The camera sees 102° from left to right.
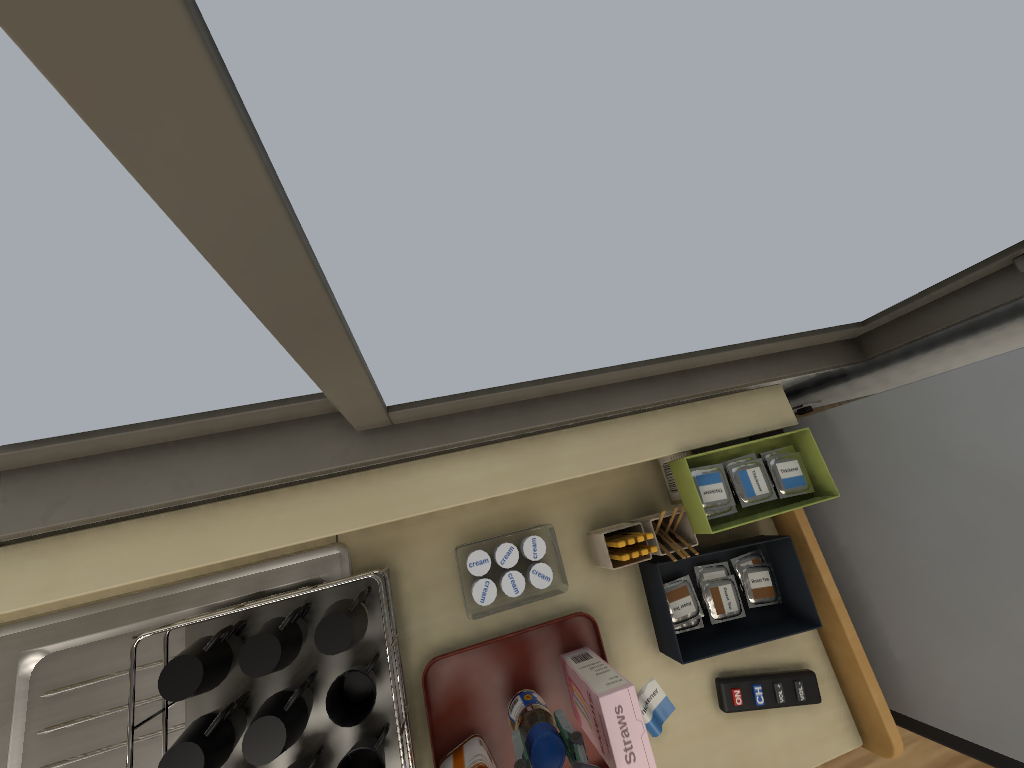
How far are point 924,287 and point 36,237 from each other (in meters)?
0.95

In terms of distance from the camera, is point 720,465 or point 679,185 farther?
point 720,465

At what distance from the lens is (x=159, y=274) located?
27.6cm

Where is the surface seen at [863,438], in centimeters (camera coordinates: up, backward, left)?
(-9.6, -72.6, -61.8)

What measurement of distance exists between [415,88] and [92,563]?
692mm

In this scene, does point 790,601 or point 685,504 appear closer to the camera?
point 685,504

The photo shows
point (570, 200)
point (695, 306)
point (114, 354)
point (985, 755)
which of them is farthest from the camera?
point (985, 755)

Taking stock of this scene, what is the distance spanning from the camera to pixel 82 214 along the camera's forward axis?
0.729 feet

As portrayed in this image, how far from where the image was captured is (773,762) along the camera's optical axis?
0.69 metres

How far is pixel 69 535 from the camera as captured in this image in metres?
0.52

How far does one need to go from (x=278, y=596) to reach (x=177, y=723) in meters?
0.23

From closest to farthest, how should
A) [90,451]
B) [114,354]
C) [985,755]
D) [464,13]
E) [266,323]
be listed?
[464,13], [266,323], [114,354], [90,451], [985,755]

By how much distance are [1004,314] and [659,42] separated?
98.6 cm

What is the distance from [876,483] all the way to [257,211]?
3.121 ft

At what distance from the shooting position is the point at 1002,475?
0.56m

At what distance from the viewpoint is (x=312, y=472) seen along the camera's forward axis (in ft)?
1.84

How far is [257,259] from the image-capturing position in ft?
0.73

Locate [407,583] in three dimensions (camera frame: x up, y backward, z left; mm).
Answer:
(-338, -701, 177)

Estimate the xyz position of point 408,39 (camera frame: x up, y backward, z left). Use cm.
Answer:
(12.5, -15.0, 3.8)

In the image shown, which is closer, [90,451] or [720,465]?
[90,451]

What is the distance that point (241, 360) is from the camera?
1.341 ft

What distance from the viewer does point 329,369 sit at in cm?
37.0

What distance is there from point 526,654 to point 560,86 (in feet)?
2.54
